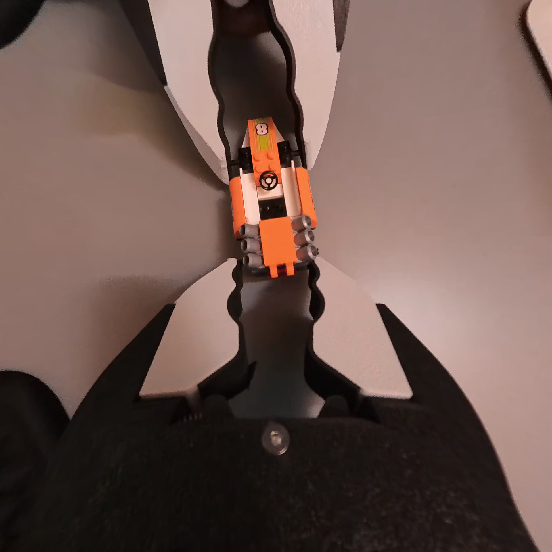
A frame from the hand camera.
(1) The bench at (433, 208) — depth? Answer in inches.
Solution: Depth: 6.4in.
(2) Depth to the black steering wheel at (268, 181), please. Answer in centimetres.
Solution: Somewhere near 13.4cm.
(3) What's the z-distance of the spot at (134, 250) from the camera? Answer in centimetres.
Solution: Its depth is about 15.6cm.
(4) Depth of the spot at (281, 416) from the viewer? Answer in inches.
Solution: Maybe 5.6in.
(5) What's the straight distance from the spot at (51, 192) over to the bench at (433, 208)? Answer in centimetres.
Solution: 26.7cm
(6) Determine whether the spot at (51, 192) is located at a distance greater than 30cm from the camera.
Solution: no
